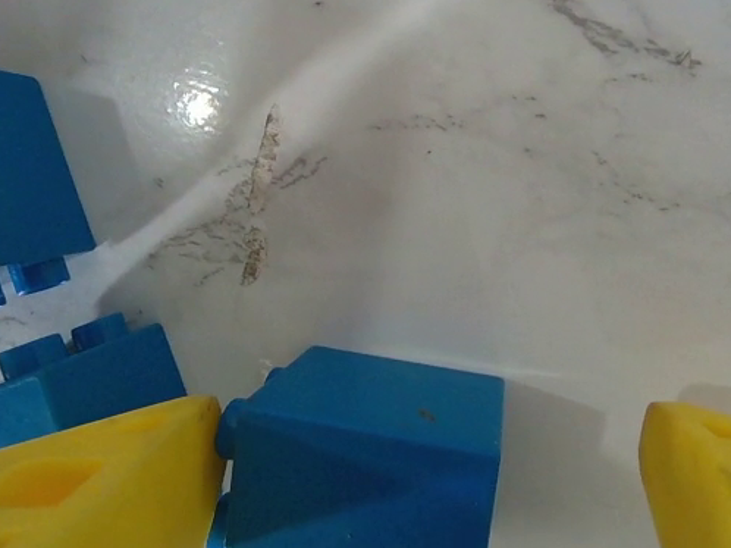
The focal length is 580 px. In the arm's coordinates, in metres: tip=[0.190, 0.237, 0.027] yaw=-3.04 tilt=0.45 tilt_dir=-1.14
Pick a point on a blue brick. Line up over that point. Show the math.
Blue brick: pixel (364, 440)
Spot straight below the gripper: (433, 430)
Offset right in the image ≈ -0.009 m
Offset up in the image ≈ 0.003 m
Image right, in the arm's axes = (cos(yaw), sin(yaw)) = (cos(-3.04), sin(-3.04)) = (-0.995, -0.101)
Image up, in the arm's axes = (-sin(yaw), cos(yaw)) = (0.101, -0.995)
Move = offset right * image right + offset up * image up = -0.009 * (-0.995, -0.101) + 0.003 * (0.101, -0.995) = (0.009, -0.002) m
Goal = tip + move = (0.190, 0.237) + (0.009, -0.002) = (0.199, 0.235) m
Length of the move = sqrt(0.009^2 + (-0.002)^2) = 0.009 m
Lined up already (within 0.02 m)? 0.009 < 0.02, so yes
